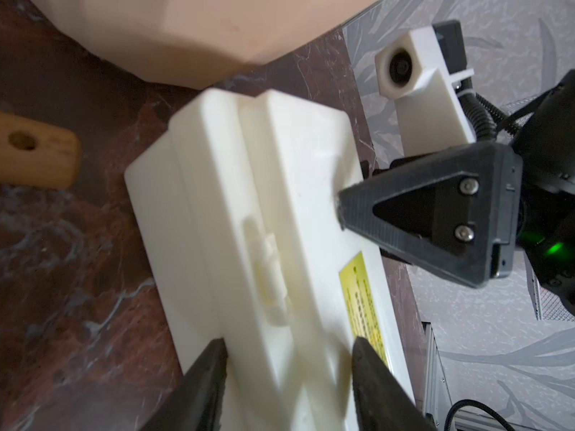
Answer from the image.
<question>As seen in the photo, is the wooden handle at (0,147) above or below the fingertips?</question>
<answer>Above</answer>
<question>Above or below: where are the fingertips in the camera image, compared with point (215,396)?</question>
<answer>Above</answer>
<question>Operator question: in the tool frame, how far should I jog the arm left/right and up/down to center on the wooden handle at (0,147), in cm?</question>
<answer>Left 9 centimeters, then up 7 centimeters</answer>
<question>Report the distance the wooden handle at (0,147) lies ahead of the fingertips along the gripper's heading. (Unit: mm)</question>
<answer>15 millimeters</answer>
